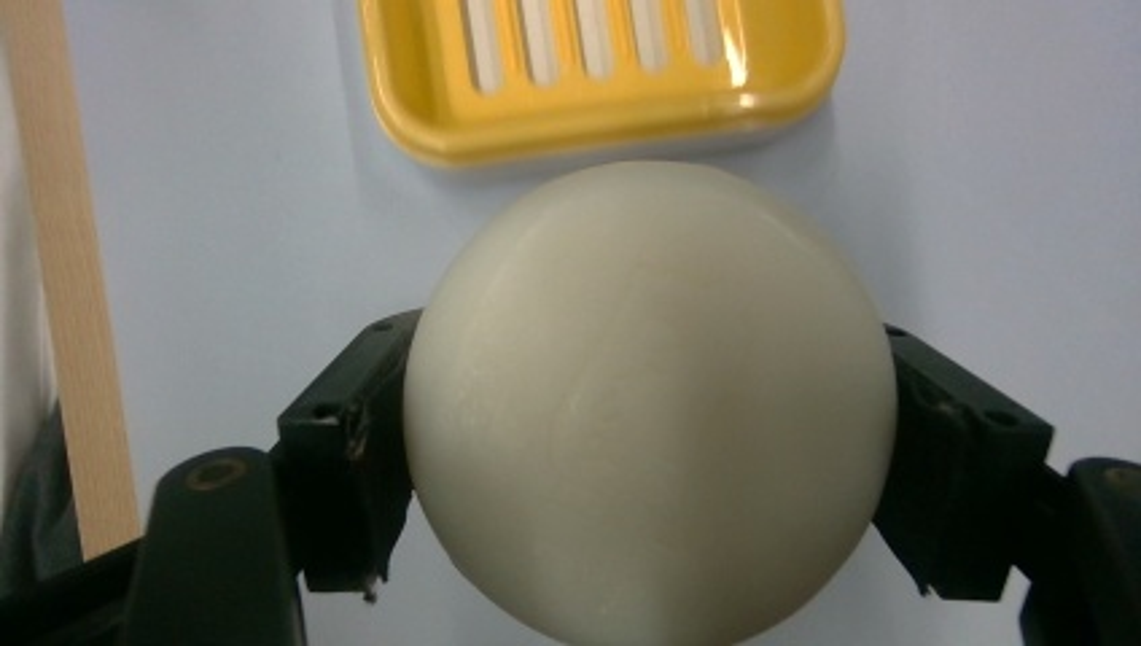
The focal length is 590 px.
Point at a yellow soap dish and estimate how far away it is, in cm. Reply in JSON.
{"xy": [593, 82], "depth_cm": 18.3}
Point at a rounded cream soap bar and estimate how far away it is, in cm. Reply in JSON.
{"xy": [647, 415], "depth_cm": 6.0}
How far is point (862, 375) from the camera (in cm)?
6.5
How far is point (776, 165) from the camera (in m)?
0.196
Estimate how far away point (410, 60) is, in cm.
16.6
